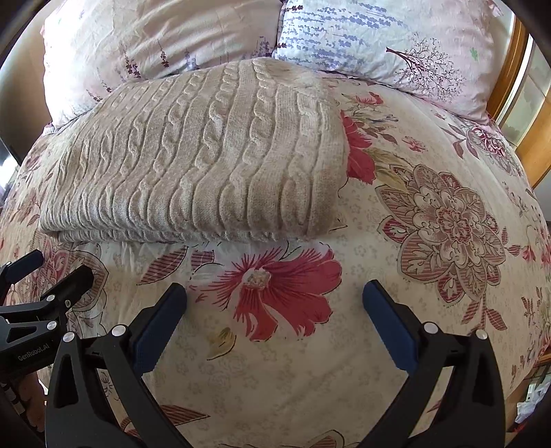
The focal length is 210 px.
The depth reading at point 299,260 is 118 millimetres.
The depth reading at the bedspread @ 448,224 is 127 millimetres.
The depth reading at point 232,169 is 96 millimetres.
